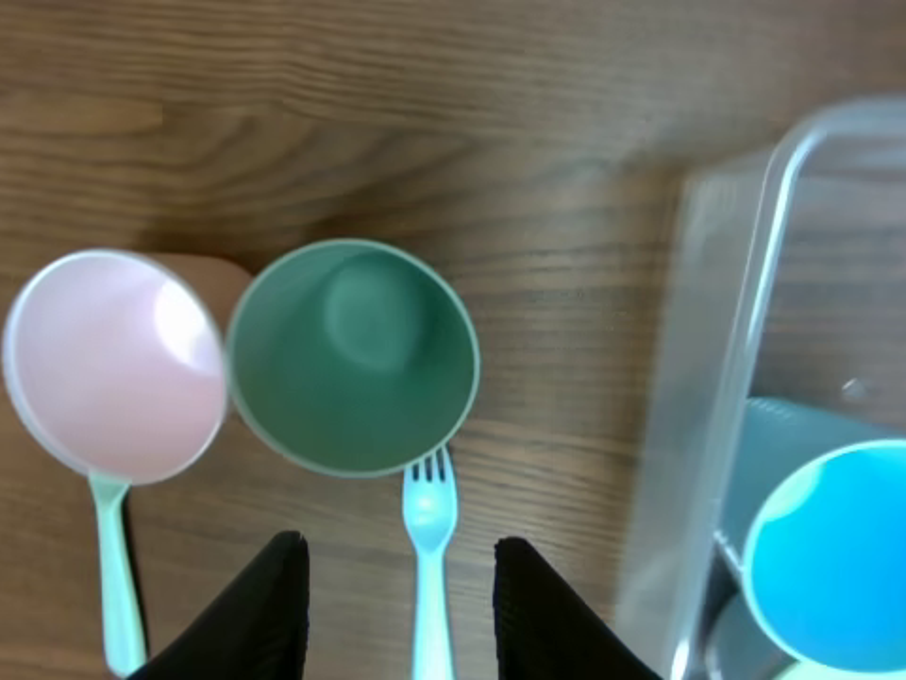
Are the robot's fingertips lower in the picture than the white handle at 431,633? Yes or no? No
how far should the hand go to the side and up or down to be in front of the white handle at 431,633 Right: 0.5 in, down: 7.4 in
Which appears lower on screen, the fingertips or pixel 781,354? The fingertips
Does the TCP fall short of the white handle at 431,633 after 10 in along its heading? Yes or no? No
